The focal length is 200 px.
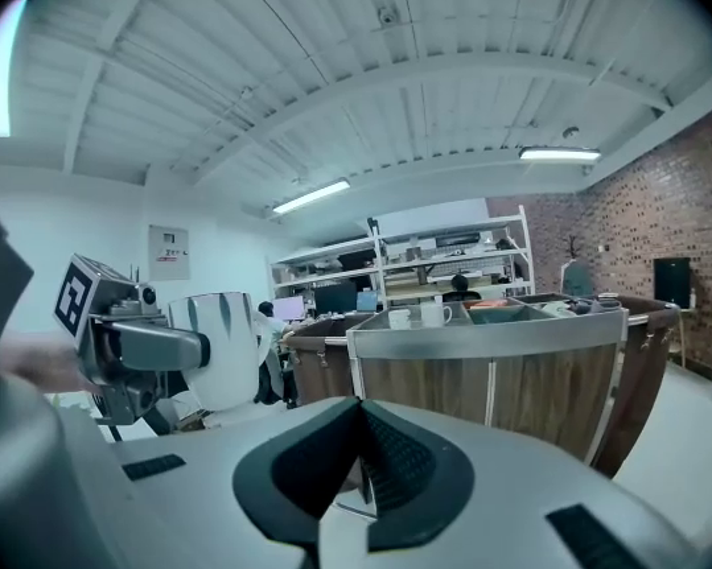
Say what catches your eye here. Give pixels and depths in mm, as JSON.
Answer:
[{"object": "cup", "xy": [215, 349], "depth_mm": 127}]

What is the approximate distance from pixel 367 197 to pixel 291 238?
6.155ft

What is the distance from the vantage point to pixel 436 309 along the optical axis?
2.225 feet

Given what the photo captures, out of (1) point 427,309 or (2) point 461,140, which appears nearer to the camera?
(1) point 427,309

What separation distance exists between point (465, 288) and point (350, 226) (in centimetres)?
280.6

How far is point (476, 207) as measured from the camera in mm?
5382

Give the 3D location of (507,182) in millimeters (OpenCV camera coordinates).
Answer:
(2410, -1687, 2561)

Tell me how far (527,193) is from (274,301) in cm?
449.0

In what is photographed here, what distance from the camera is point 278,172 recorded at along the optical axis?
8.101 ft

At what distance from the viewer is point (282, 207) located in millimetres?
2641

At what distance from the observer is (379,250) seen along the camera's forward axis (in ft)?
8.65

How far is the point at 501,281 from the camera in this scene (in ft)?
7.25

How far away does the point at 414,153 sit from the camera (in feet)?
7.83

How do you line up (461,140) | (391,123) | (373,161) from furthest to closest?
1. (373,161)
2. (461,140)
3. (391,123)

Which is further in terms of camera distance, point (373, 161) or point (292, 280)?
point (292, 280)

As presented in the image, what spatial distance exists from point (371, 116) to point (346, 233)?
2769mm

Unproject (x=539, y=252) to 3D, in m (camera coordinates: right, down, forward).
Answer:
(4.423, -0.860, 3.762)

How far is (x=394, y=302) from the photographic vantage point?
3.07m
